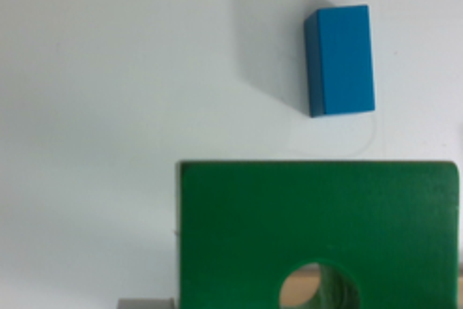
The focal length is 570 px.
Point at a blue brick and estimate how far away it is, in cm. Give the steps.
Location: (336, 30)
Edge pixels: (335, 9), (342, 113)
Apparent size = √((342 - 335)² + (113 - 9)²) = 104 px
Actual size ≈ 5.9 cm
Depth = focal length × actual size / apparent size = 570 × 5.9 / 104 = 32.3 cm
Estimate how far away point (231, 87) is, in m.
0.355
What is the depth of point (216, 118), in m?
0.356
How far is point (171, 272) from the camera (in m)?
0.360
